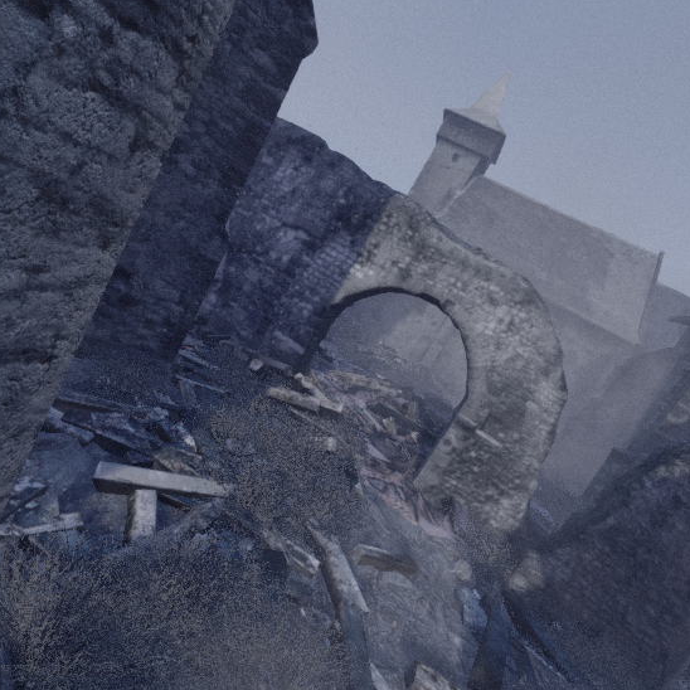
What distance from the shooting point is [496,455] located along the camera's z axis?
649 cm

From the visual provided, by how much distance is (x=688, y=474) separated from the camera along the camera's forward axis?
4855 mm

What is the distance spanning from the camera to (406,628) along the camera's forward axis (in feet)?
13.1

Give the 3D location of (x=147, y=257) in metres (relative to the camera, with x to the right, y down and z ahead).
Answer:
(-2.52, -1.13, 5.01)

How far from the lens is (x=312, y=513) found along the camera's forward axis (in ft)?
14.7

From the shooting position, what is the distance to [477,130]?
26.2 metres

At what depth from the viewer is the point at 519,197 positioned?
27230 mm

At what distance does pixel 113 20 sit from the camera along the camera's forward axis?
1.49 metres

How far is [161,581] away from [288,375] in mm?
4837

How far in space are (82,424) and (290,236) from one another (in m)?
5.04

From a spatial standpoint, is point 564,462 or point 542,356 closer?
point 542,356

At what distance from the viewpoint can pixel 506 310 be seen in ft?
21.3

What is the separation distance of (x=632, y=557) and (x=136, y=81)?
6.62 meters

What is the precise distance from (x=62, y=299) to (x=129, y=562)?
1.75m

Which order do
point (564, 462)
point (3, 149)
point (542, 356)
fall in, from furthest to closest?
point (564, 462), point (542, 356), point (3, 149)

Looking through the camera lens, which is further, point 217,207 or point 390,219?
point 390,219

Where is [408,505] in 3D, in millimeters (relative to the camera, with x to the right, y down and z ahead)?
(952, 2408, 6232)

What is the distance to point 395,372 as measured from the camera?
1542cm

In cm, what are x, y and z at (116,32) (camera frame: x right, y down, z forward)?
(-91, -124, 152)

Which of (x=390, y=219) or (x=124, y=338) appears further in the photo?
(x=390, y=219)

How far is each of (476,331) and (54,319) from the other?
5855 millimetres

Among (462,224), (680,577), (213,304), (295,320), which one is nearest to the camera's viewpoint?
(680,577)

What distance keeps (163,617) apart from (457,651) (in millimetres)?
3098
